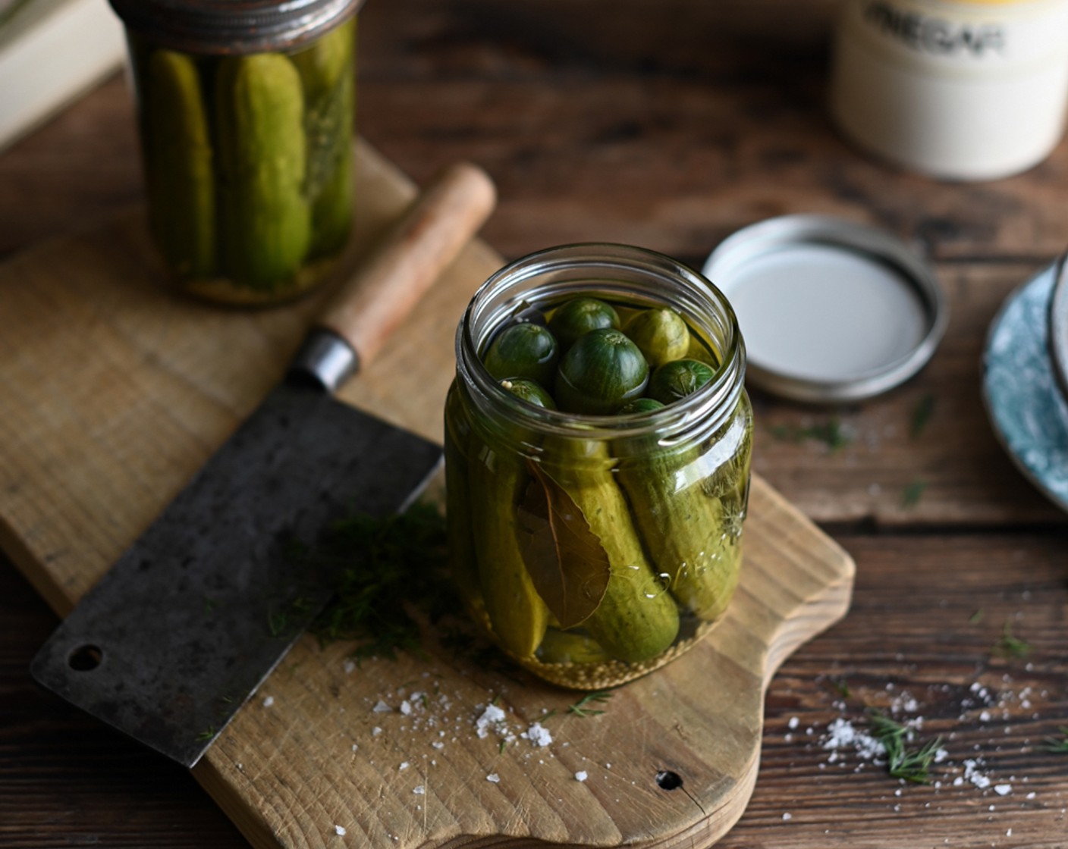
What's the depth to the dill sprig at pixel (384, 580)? about 0.57 m
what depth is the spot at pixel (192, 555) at about 0.59 m
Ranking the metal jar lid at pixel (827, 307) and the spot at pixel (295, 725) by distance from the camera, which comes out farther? the metal jar lid at pixel (827, 307)
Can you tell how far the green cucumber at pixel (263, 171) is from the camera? about 0.62 m
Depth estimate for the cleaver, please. about 0.60 m
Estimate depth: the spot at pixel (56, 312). about 0.68 m
